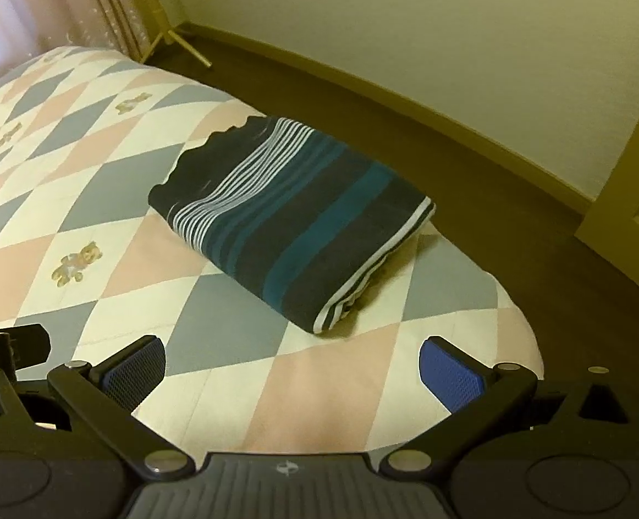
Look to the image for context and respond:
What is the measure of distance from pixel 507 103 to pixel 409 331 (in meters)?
1.000

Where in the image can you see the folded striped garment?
(293, 227)

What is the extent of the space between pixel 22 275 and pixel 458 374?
1.936ft

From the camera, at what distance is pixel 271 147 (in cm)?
53.0

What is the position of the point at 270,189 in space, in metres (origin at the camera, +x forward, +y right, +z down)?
(0.481, -0.057, -0.083)

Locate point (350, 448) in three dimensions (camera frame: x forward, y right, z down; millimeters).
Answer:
(366, 32, 182)

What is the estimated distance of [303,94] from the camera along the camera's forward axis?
1.574 m

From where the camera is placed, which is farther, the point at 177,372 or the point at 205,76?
the point at 205,76

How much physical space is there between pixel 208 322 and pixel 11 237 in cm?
37.1

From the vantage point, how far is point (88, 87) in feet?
2.451

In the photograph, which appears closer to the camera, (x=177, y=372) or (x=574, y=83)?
(x=177, y=372)

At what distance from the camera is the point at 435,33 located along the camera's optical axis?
1.092 metres

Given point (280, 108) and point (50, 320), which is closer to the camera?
point (50, 320)

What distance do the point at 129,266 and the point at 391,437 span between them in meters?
0.377

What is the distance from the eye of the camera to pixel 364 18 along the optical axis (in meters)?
1.232

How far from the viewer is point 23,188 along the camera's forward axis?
574 millimetres

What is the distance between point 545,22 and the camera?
81.5cm

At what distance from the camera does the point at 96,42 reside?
1516mm
